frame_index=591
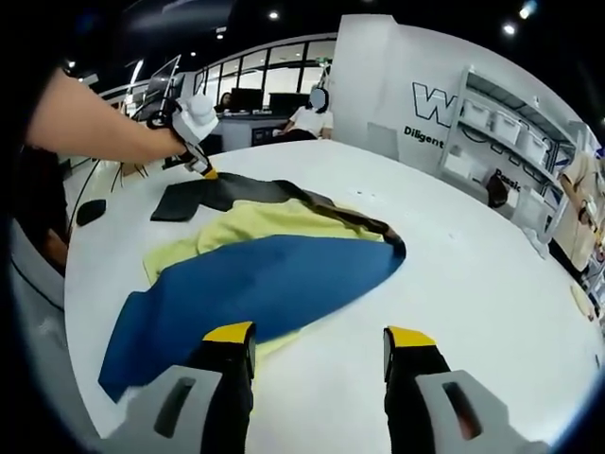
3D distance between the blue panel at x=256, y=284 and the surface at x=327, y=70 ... 269.9 centimetres
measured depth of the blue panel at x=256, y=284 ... 17.2 centimetres
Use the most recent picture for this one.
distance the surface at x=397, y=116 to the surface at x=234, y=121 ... 192.4 centimetres
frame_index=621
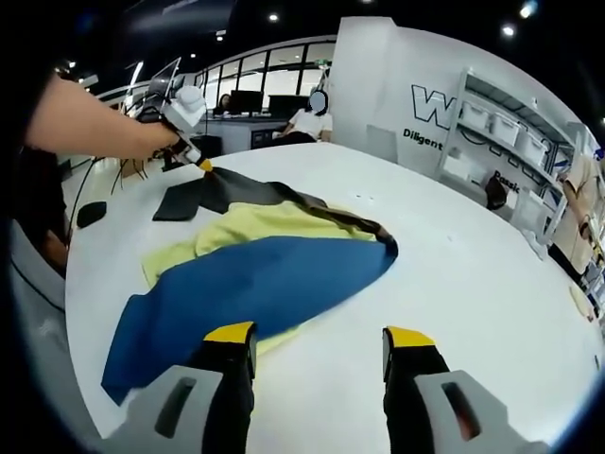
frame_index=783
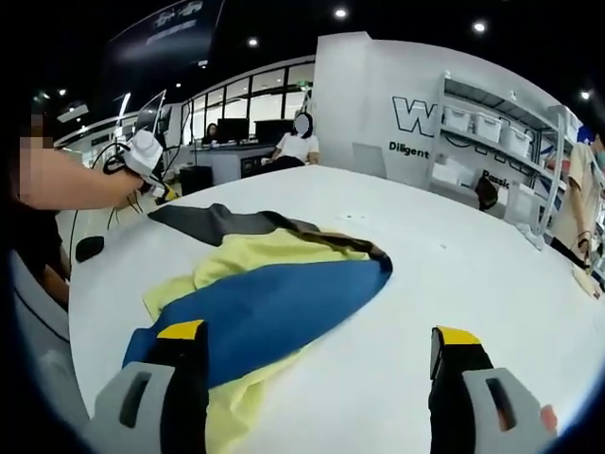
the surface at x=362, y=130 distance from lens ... 224.7 centimetres
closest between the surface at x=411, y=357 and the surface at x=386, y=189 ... The surface at x=411, y=357
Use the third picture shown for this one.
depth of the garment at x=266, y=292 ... 19.6 centimetres
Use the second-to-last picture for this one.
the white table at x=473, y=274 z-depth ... 26.9 centimetres
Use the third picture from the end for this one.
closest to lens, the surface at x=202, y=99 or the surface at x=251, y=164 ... The surface at x=202, y=99
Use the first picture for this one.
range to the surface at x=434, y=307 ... 20.1 centimetres
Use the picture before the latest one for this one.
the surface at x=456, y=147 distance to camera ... 173.6 centimetres
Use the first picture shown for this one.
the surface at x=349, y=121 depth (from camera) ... 222.2 centimetres
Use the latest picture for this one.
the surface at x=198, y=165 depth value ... 216.7 centimetres
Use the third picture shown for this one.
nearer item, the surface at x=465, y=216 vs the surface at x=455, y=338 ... The surface at x=455, y=338
